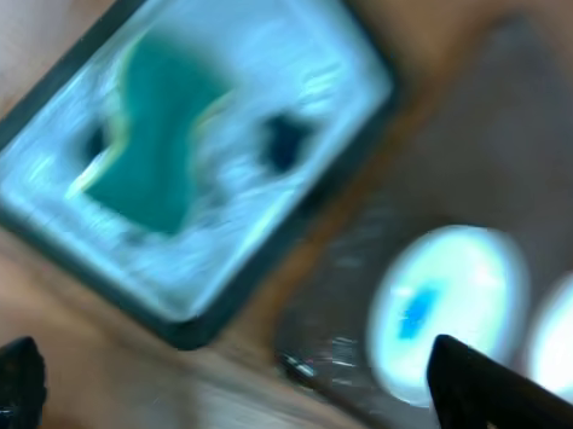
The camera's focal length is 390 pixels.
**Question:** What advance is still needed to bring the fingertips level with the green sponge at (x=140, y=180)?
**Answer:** Roughly 17.9cm

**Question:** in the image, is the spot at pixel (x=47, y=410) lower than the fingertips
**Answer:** Yes

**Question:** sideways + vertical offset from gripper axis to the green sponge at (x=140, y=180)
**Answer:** Left 6.5cm; down 2.2cm

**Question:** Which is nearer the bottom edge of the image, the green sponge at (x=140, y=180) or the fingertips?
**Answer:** The fingertips

